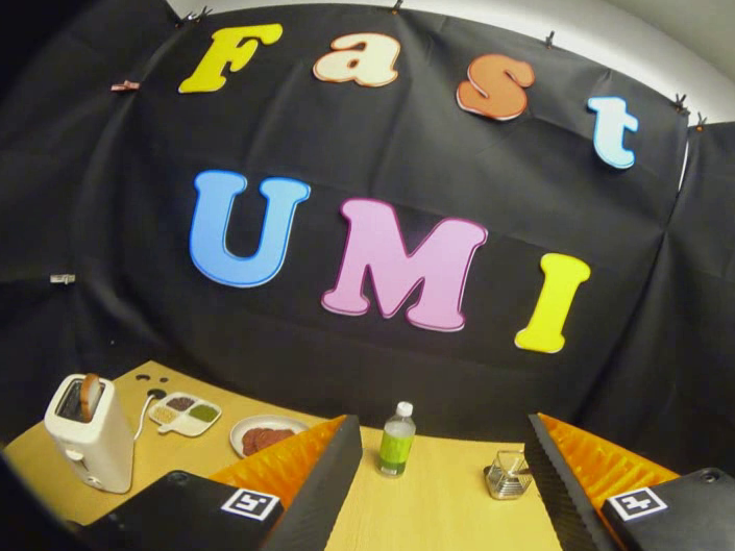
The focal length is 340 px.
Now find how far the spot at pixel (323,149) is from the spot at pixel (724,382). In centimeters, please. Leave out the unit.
122.3
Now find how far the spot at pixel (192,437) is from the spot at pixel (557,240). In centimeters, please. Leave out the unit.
102.6
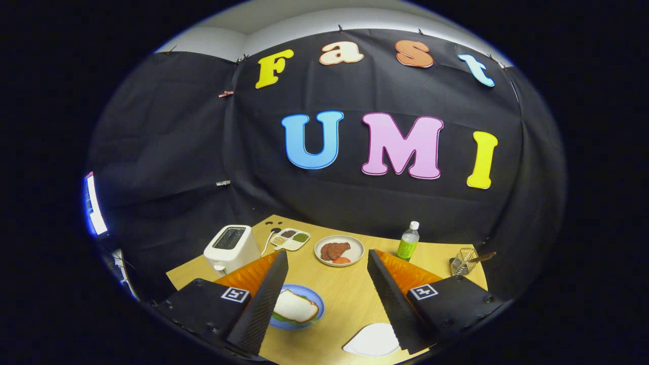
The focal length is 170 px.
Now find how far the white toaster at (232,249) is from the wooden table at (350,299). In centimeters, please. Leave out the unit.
39.4
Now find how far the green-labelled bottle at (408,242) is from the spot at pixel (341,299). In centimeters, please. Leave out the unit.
29.7
